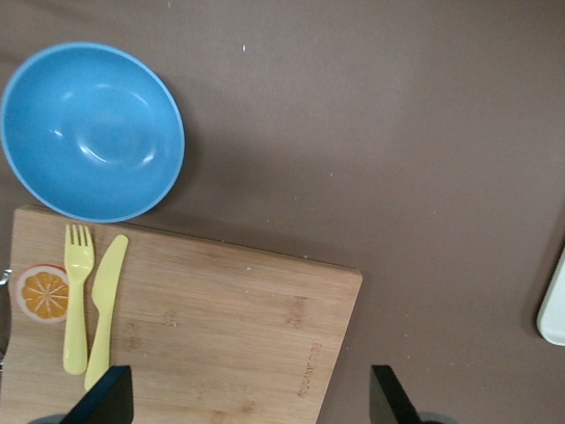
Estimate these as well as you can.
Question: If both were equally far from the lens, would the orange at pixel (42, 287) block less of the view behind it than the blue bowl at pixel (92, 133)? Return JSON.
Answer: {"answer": "yes"}

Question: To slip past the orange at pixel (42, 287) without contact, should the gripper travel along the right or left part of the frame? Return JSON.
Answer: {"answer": "right"}

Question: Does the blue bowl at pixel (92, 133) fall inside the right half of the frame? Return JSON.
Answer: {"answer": "no"}

